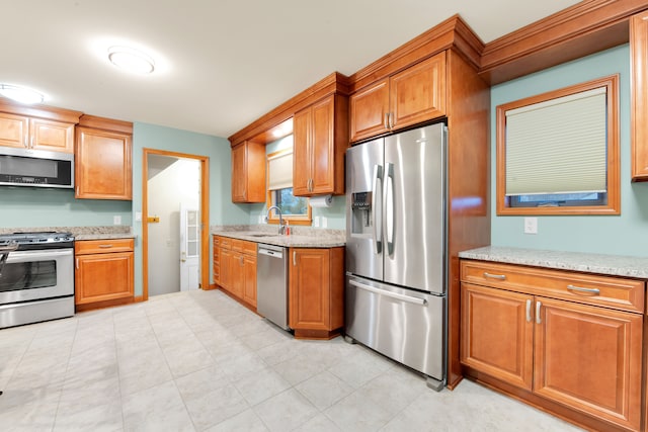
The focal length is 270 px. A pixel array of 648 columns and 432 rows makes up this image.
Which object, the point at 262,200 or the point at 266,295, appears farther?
the point at 262,200

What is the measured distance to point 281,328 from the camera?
2.89 metres

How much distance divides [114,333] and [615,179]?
446 centimetres

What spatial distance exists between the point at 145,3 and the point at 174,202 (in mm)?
4319

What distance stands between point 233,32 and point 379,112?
128 cm

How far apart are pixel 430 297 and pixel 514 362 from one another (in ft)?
2.02

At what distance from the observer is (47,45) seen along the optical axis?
2121mm

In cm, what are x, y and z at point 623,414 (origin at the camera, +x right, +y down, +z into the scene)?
(153, 102, 140)

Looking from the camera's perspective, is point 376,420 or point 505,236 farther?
point 505,236

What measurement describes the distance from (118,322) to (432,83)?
398 cm

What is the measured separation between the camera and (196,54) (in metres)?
2.28

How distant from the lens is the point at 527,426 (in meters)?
1.57

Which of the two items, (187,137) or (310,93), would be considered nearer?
(310,93)

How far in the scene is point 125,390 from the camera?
74.5 inches

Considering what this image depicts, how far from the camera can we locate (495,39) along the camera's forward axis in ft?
6.66

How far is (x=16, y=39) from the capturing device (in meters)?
2.05

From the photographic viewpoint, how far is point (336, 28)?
6.43 feet

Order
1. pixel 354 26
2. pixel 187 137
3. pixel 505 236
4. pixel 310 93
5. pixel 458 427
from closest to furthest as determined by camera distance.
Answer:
pixel 458 427 → pixel 354 26 → pixel 505 236 → pixel 310 93 → pixel 187 137

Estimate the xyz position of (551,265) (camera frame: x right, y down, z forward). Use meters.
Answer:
(1.31, 0.29, 1.58)

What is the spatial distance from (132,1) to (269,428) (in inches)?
106

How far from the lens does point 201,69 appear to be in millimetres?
2508

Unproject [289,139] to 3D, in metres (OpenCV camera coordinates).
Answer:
(-0.51, -1.12, 4.01)

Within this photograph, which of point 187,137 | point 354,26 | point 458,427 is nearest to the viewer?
point 458,427
